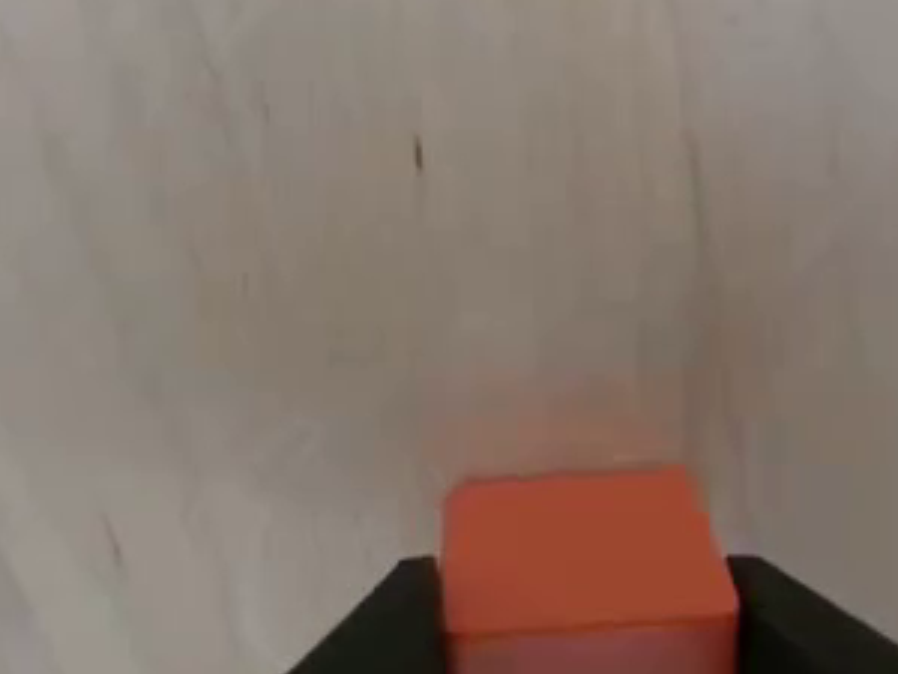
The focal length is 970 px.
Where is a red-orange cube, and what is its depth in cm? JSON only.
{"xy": [582, 651], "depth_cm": 8.7}
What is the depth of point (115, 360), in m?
0.108
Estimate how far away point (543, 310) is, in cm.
10.5
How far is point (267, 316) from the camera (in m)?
0.105
